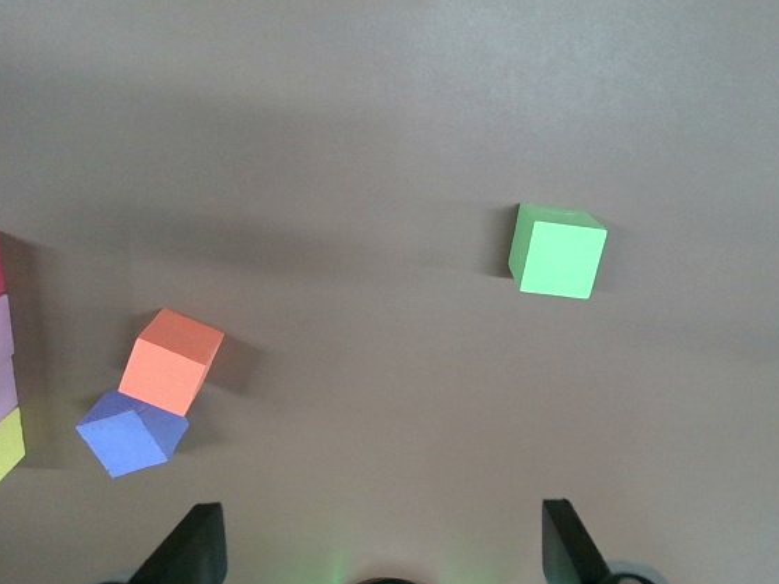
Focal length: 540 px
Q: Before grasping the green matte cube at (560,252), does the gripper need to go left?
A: no
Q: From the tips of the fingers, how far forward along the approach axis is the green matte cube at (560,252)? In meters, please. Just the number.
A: 0.281
